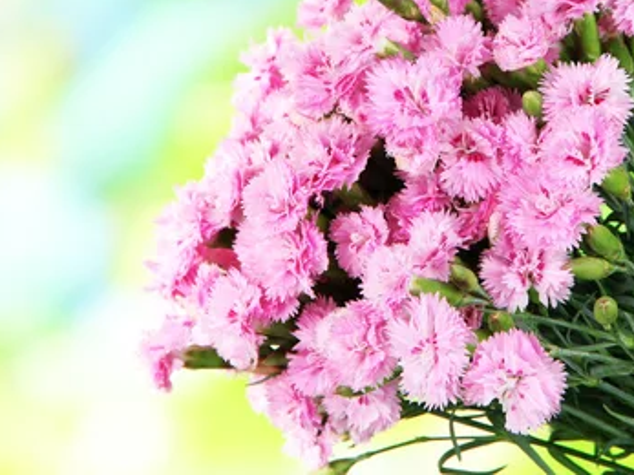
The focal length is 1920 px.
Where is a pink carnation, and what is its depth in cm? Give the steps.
Pixel: (430, 349)
Opposite edges: (426, 295), (435, 408)
Span in pixels = sqrt((435 - 426)**2 + (408 - 295)**2) = 113 px
Actual span ~ 2.9 cm
Depth = focal length * actual span / span in pixels = 1920 * 2.9 / 113 = 49.3 cm
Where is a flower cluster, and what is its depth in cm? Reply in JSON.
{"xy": [424, 161], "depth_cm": 50.5}
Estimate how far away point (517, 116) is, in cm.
50.8
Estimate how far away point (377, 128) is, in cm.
51.0
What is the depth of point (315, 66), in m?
0.53
